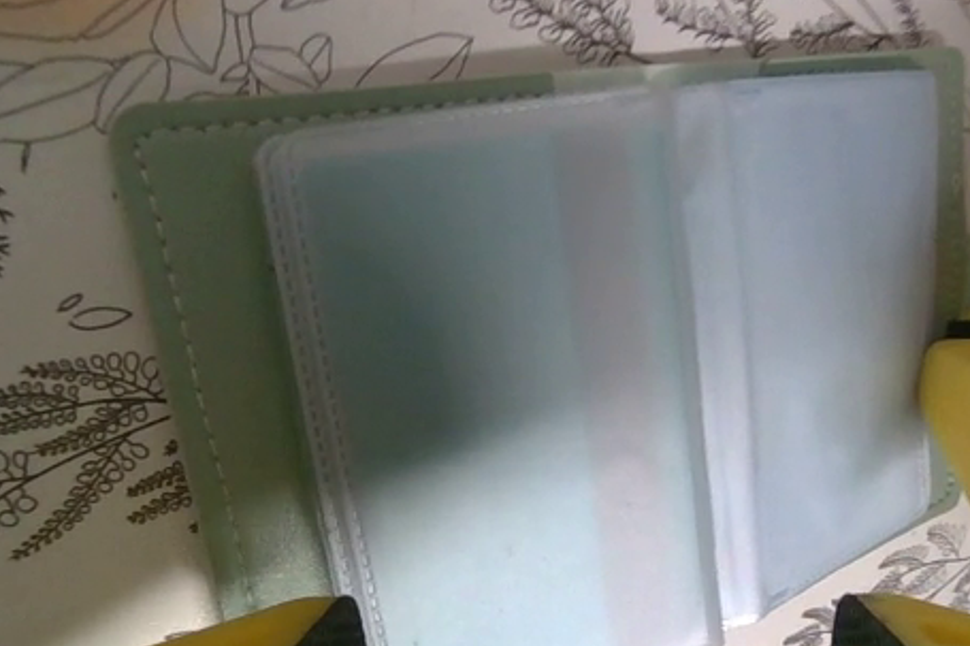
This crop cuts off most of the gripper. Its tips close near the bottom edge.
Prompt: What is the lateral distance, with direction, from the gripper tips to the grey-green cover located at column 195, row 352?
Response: left: 5.0 cm

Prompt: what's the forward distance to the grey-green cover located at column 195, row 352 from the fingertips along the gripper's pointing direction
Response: 2.1 cm

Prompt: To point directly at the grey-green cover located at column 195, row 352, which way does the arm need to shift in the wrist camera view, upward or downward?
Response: up

